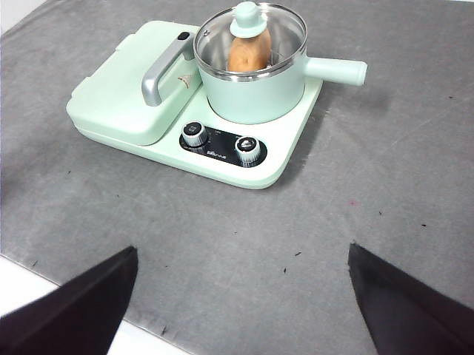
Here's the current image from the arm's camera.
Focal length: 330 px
What's the planar correction from the current tool axis to the potato at pixel (249, 51)? -> 0.8 cm right and 6.6 cm up to line up with the potato at pixel (249, 51).
Forward gap along the approach axis between gripper tips and the potato at pixel (249, 51)? -> Looks like 38.1 cm.
